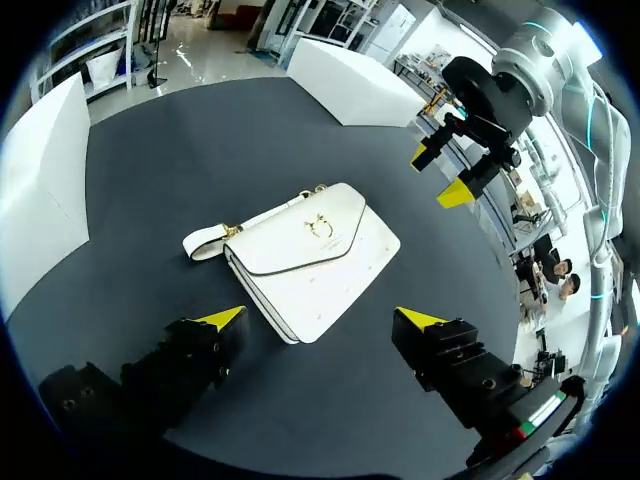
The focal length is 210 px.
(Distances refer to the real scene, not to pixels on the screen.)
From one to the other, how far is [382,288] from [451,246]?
11.51 inches

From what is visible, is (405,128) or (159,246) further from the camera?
(405,128)

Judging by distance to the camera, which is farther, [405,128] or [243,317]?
[405,128]

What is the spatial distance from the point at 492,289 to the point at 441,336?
702 millimetres

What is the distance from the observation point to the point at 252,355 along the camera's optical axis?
0.207 m

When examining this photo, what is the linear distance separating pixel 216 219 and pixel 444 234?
1.684 ft

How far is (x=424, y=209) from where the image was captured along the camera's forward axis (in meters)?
0.486

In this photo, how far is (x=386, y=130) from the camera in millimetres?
612

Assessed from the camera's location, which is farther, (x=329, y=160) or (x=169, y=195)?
(x=329, y=160)

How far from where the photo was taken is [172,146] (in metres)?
0.274

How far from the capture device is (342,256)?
246 mm

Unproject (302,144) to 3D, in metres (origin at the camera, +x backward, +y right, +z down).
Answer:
(-0.398, -0.035, -0.189)

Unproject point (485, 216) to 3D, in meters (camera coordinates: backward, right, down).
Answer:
(-0.747, 0.758, -0.099)

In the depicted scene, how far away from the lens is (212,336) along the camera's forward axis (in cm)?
6.9

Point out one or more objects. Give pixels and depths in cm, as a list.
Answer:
- bag (311, 255): 22.6 cm
- small metal clasp (318, 226): 25.0 cm
- short strap (205, 241): 19.7 cm

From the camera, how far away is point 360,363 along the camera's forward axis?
25.4 cm

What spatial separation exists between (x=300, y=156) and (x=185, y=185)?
0.215 metres

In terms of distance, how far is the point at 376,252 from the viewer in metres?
0.273
